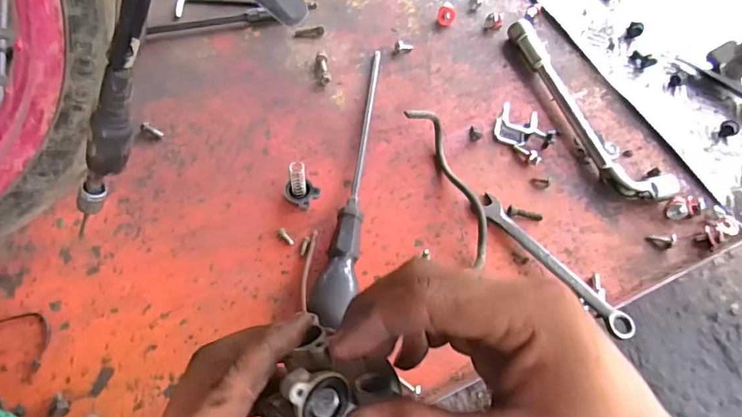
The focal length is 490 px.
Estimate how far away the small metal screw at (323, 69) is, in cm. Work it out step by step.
Edges: (318, 52), (325, 86)
True span across the line of sight ≈ 3.5 cm
Span in pixels = √((325 - 318)² + (86 - 52)²) = 35 px
Depth = focal length × true span / span in pixels = 490 × 3.5 / 35 = 49.0 cm
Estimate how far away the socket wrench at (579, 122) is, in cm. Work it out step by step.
Edges: (507, 31), (666, 200)
True span across the line of sight ≈ 22.9 cm
Span in pixels = √((666 - 507)² + (200 - 31)²) = 232 px
Depth = focal length × true span / span in pixels = 490 × 22.9 / 232 = 48.4 cm
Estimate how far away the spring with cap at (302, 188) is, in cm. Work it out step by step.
Edges: (302, 162), (302, 209)
True span across the line of sight ≈ 3.9 cm
Span in pixels = 209 - 162 = 47 px
Depth = focal length × true span / span in pixels = 490 × 3.9 / 47 = 40.7 cm
